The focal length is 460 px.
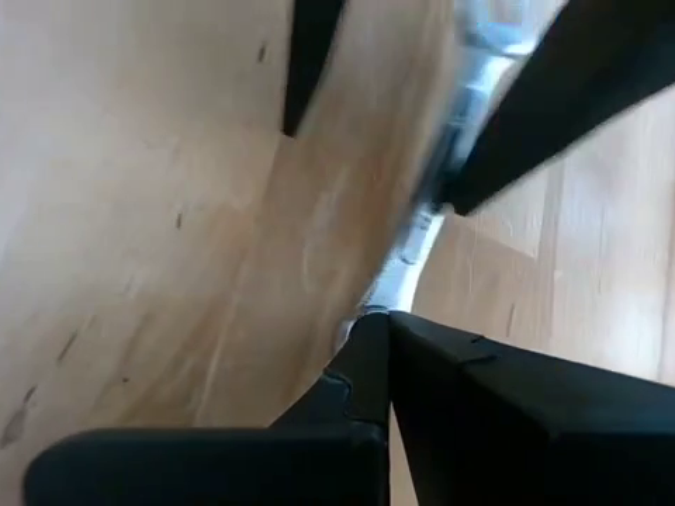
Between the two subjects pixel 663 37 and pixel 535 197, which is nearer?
pixel 663 37

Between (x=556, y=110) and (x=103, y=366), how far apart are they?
0.103 metres

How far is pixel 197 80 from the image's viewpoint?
0.301ft

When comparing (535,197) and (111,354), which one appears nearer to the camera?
(111,354)

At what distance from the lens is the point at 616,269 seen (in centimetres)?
13.0

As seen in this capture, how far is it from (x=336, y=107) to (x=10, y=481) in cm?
9.2

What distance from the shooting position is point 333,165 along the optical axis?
3.98 inches

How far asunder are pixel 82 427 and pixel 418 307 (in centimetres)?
7.0

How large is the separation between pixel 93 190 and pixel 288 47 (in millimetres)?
50

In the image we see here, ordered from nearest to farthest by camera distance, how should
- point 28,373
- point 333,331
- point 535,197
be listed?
point 28,373 < point 333,331 < point 535,197

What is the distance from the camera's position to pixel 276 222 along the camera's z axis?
0.095 m

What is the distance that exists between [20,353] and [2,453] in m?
0.016

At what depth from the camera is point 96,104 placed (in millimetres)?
85

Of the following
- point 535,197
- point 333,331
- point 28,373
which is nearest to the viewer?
point 28,373

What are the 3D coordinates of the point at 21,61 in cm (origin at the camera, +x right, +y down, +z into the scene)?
(-5.6, -3.4, 8.1)

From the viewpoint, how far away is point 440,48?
0.376ft

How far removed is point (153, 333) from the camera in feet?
0.276

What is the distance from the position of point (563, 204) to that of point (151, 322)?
108 millimetres

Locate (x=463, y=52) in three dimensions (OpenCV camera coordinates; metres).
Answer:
(0.033, -0.052, 0.118)

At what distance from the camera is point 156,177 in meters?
0.087

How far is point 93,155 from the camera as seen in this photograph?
83mm

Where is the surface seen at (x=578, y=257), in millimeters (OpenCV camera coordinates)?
(67, 1, 125)

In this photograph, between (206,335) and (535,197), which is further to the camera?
(535,197)
